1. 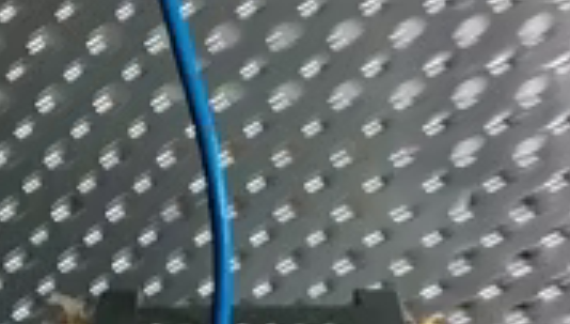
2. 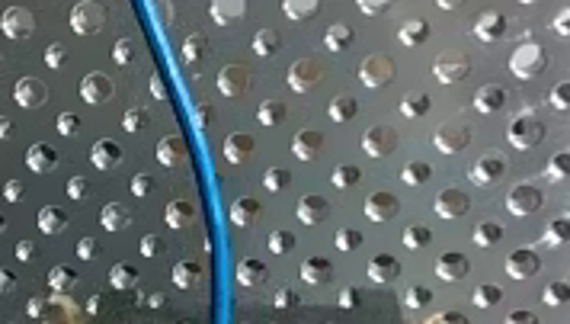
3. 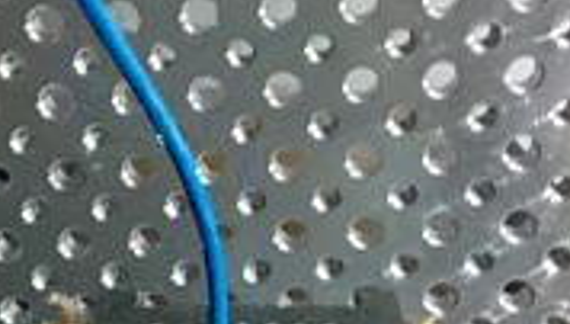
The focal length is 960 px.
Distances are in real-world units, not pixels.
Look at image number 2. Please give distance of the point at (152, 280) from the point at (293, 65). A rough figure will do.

about 8 cm

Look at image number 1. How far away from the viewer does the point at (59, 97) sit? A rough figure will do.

about 33 cm

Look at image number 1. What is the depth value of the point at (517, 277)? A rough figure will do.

about 34 cm

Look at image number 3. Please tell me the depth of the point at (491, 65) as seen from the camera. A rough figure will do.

about 25 cm

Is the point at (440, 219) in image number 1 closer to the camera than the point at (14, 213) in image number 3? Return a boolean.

false

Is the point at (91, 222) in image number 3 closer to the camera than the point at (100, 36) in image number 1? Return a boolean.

true

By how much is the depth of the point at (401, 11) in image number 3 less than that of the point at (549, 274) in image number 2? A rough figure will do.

5 cm

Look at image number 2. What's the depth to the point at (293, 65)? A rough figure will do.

about 27 cm

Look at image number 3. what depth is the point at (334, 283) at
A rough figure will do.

about 26 cm

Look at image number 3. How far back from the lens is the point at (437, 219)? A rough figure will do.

about 26 cm

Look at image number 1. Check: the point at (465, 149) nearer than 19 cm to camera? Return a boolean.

false

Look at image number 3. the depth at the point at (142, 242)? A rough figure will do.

about 27 cm

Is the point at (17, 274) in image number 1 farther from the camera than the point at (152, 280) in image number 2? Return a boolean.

true

